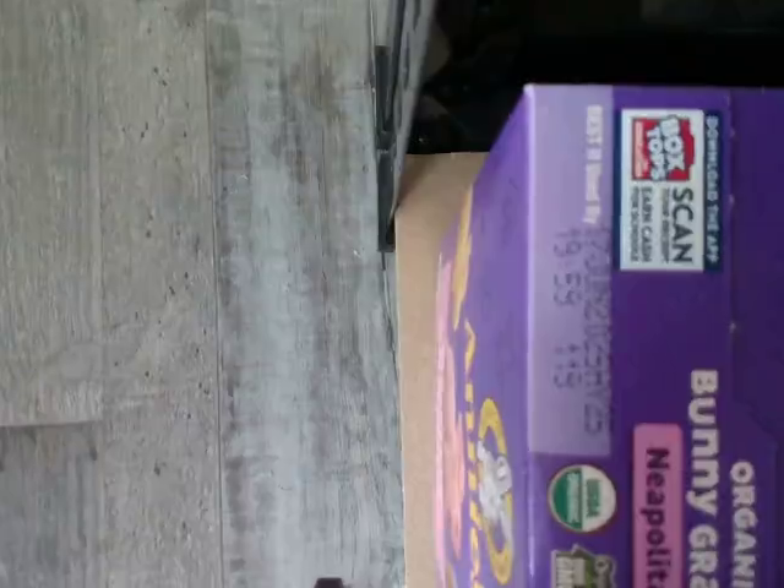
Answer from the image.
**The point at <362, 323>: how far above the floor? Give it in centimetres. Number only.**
0.0

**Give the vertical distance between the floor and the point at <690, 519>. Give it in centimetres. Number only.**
27.7

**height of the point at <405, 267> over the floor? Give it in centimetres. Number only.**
7.3

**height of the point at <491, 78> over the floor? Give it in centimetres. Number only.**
14.2

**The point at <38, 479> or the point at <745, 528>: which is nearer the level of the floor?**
point at <38, 479>

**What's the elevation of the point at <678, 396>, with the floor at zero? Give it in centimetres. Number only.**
27.7

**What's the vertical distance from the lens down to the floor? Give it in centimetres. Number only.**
38.6

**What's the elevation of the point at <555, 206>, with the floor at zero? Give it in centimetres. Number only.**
27.5

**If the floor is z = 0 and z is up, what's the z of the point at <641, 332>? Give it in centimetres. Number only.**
27.7

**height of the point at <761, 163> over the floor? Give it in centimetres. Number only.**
27.7

